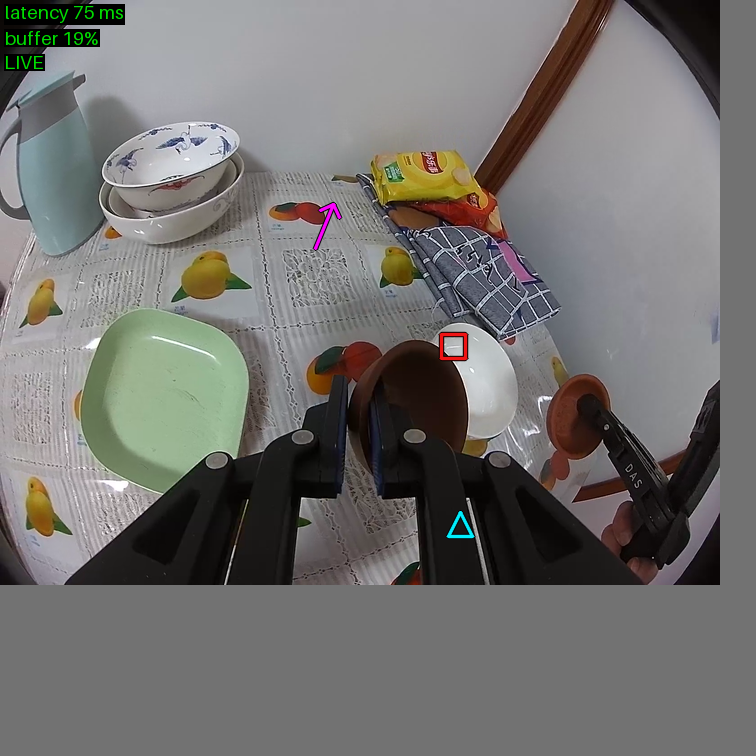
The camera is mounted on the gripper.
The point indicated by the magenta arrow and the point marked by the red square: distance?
28.4 cm
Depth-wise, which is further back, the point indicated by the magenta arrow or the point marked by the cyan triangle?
the point indicated by the magenta arrow
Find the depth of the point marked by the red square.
28.4 cm
